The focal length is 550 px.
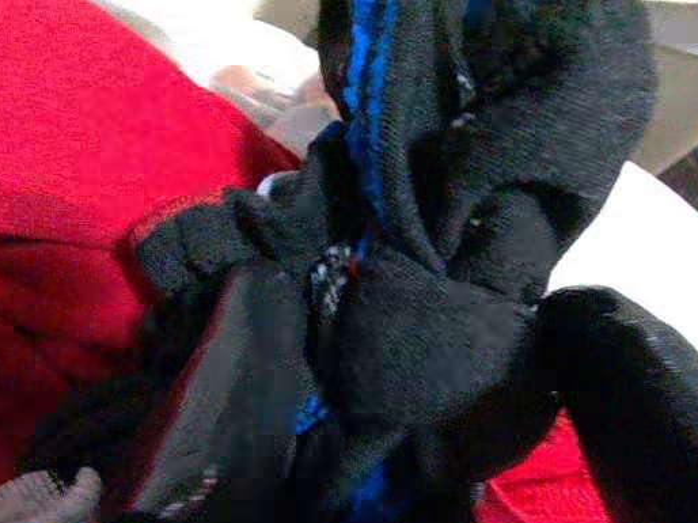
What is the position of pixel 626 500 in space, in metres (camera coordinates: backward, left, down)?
(-0.067, -0.036, 0.031)

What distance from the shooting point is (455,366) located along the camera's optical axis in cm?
8.5

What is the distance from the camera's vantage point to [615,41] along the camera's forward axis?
77 mm

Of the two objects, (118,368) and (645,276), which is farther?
(645,276)

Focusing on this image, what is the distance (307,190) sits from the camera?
0.101m

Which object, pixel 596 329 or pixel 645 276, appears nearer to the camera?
pixel 596 329

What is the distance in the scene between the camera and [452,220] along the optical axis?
0.284 ft

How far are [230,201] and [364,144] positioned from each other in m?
0.030

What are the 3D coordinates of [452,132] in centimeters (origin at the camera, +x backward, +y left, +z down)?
(-8.7, -1.7, -2.1)

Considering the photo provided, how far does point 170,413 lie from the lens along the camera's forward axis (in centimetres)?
6.2

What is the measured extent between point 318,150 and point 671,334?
0.066 m

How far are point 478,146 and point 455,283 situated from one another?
0.021 metres

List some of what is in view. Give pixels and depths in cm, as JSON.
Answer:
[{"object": "black-and-blue garment", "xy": [493, 133], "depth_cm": 8.1}]

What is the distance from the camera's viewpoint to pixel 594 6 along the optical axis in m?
0.076

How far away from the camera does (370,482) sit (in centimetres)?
9.0

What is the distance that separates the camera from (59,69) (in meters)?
0.122

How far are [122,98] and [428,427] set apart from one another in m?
0.097

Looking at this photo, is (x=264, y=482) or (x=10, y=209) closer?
(x=264, y=482)
